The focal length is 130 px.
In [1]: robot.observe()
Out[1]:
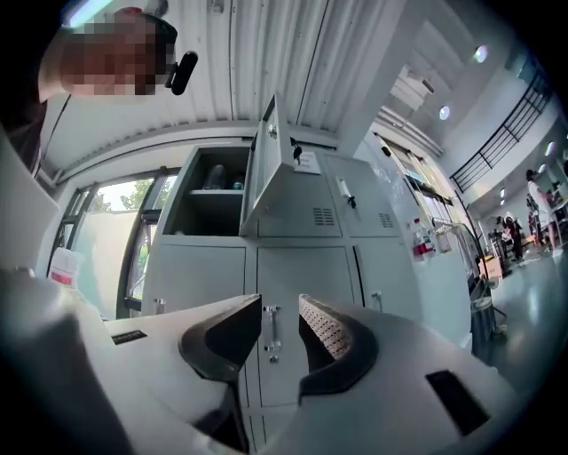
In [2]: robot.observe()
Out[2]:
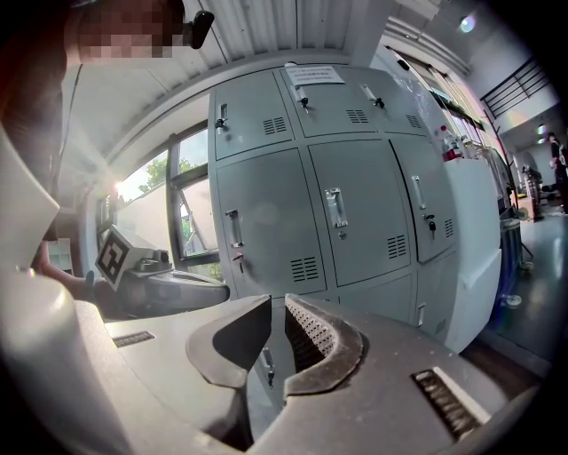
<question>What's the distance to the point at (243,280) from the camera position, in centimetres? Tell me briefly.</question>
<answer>The point at (243,280) sits about 36.3 centimetres away.</answer>
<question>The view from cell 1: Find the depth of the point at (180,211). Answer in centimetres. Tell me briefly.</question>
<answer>Looks like 40.6 centimetres.</answer>
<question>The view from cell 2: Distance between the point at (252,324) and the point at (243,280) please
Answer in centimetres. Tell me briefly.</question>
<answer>About 31.1 centimetres, straight-line.</answer>
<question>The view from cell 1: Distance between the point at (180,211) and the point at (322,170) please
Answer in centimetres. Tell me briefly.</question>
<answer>Around 57.6 centimetres, point to point.</answer>
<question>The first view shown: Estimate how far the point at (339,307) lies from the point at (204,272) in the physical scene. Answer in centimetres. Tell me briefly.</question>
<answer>Best guess: 32.9 centimetres.</answer>
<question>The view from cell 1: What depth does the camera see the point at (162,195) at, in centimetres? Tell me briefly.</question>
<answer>117.0 centimetres from the camera.</answer>
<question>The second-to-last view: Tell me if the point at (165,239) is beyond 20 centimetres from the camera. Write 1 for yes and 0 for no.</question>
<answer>1</answer>
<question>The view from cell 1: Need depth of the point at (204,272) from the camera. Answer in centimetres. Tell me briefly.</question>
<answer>That's 29.9 centimetres.</answer>
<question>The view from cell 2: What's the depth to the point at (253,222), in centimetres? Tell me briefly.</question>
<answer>It's 36.6 centimetres away.</answer>
